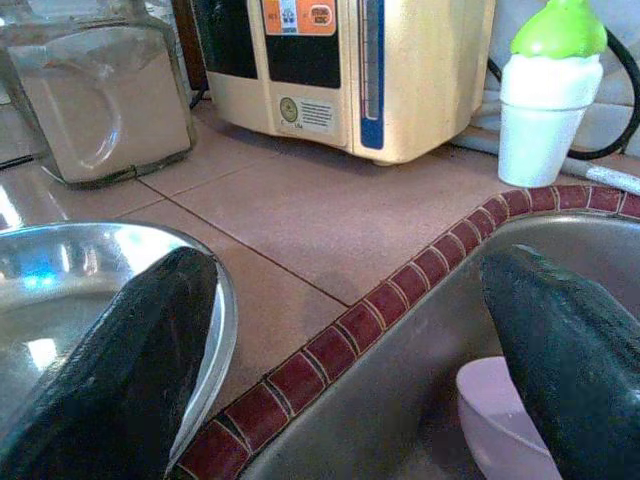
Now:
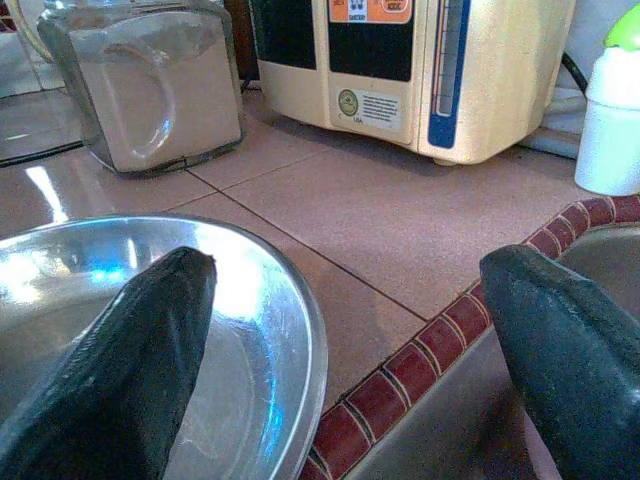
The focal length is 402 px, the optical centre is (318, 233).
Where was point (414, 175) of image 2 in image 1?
[353, 176]
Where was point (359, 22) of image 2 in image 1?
[292, 34]
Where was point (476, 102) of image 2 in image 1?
[399, 105]
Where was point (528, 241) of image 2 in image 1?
[449, 231]
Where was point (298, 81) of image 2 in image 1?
[243, 91]
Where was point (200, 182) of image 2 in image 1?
[149, 190]
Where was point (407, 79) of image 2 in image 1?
[338, 86]
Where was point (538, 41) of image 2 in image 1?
[454, 49]
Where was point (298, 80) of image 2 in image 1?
[243, 90]
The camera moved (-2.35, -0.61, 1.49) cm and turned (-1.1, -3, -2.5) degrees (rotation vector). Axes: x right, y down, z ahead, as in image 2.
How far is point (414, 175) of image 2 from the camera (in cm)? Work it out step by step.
Match in image 1: (353, 176)
Lens distortion: small
With the camera's turn undone = (353, 176) rotated by (1.1, 3, 2.5) degrees = (377, 170)
Disparity in x = 377 − 414 = -37 px
Pixels from centre = 377 − 318 = 59 px
Depth = (focal length × move right − pixels from centre × move ahead) ÷ disparity = (402 × (-2.35) − 59 × 1.49) ÷ (-37) = (-944.7 − 87.91) ÷ (-37) = -1032.61 ÷ (-37) = 27.9 cm
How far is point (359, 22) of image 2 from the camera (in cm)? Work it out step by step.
Match in image 1: (292, 34)
Lens distortion: small
With the camera's turn undone = (292, 34) rotated by (1.1, 3, 2.5) degrees = (322, 24)
Disparity in x = 322 − 359 = -37 px
Pixels from centre = 322 − 318 = 4 px
Depth = (focal length × move right − pixels from centre × move ahead) ÷ disparity = (402 × (-2.35) − 4 × 1.49) ÷ (-37) = (-944.7 − 5.96) ÷ (-37) = -950.66 ÷ (-37) = 25.7 cm
